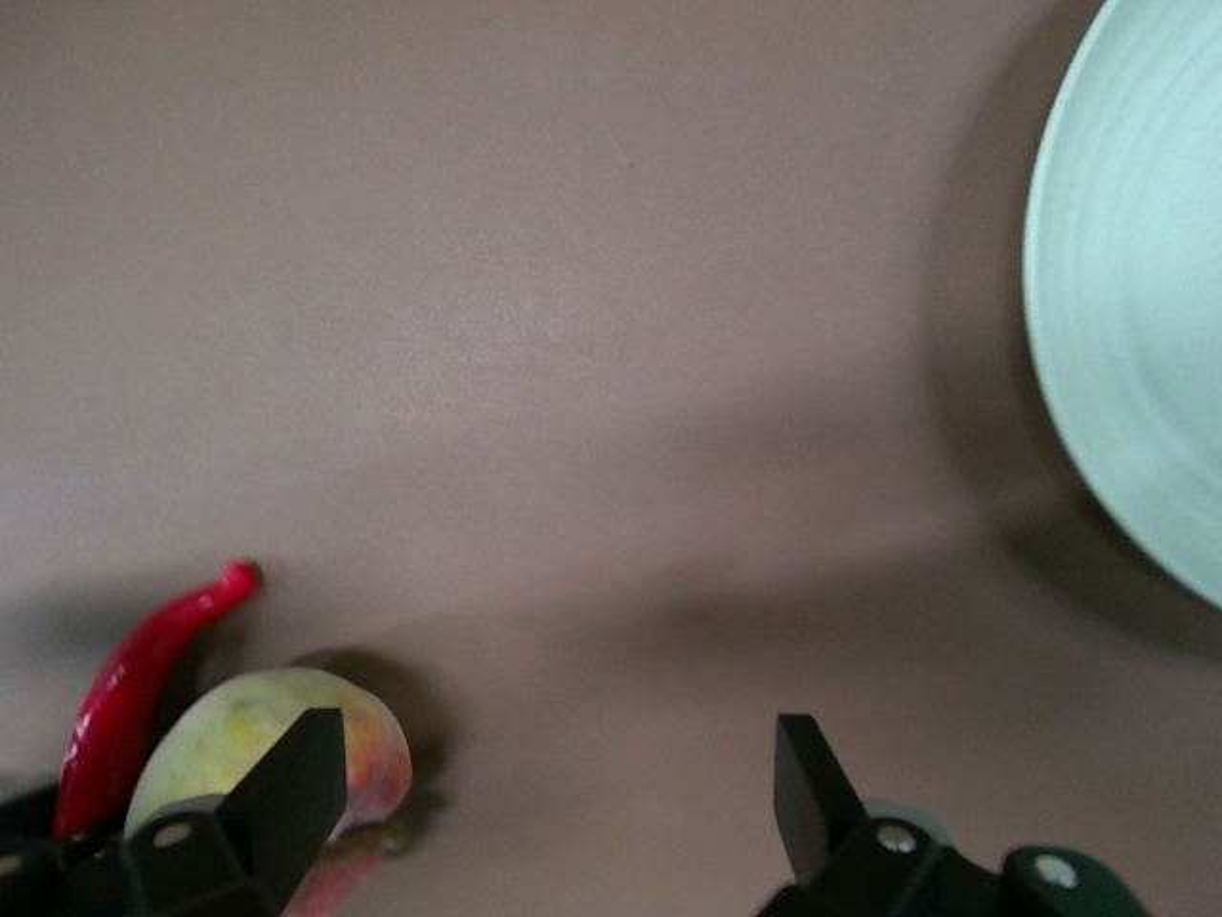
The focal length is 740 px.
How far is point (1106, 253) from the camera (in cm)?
20.4
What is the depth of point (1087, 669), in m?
0.226
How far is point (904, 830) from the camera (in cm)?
10.5
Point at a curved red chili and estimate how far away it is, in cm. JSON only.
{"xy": [107, 753], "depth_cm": 25.0}
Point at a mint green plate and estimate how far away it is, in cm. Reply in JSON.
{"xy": [1121, 258], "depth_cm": 20.5}
